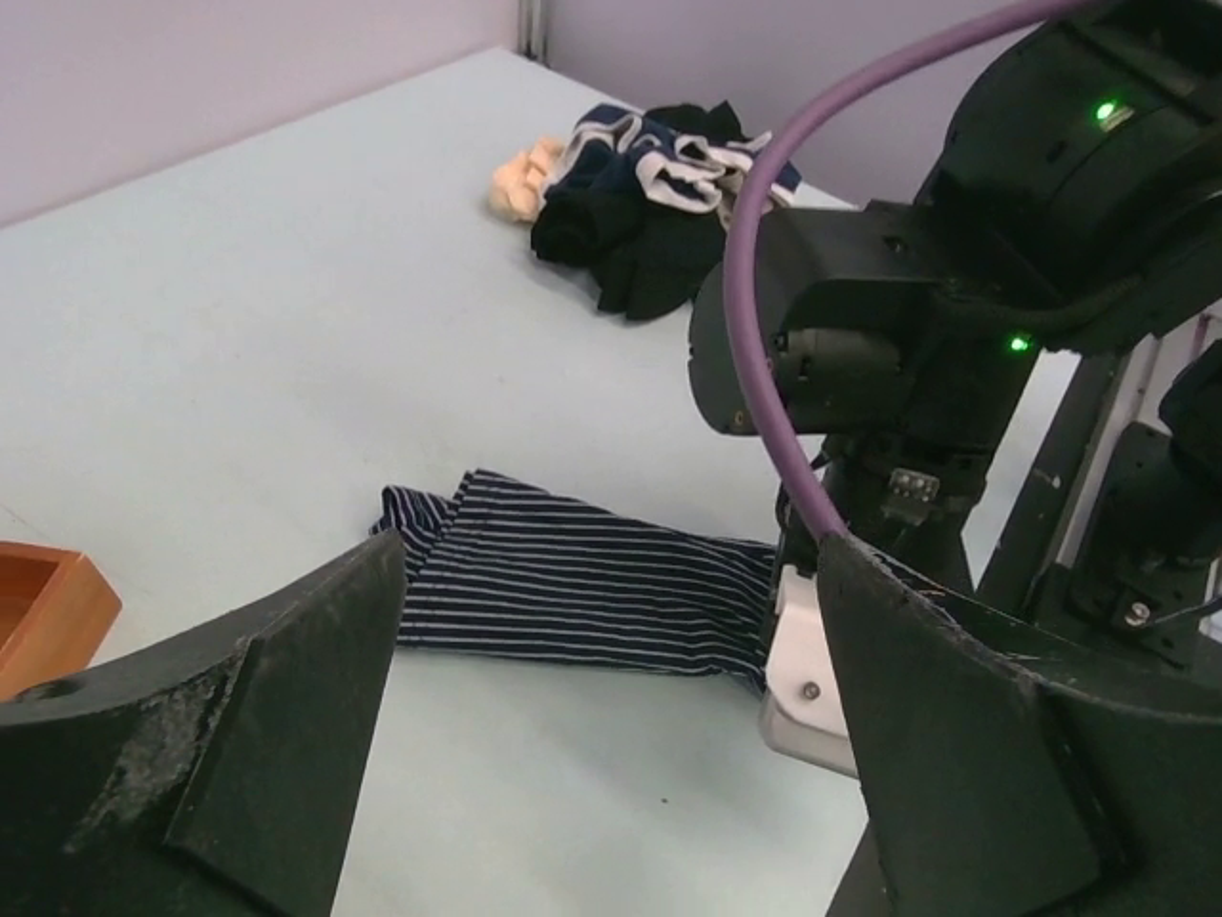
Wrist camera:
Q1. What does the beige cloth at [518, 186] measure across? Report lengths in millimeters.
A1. That'd be about 39 mm.

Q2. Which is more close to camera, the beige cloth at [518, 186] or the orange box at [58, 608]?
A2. The orange box is closer to the camera.

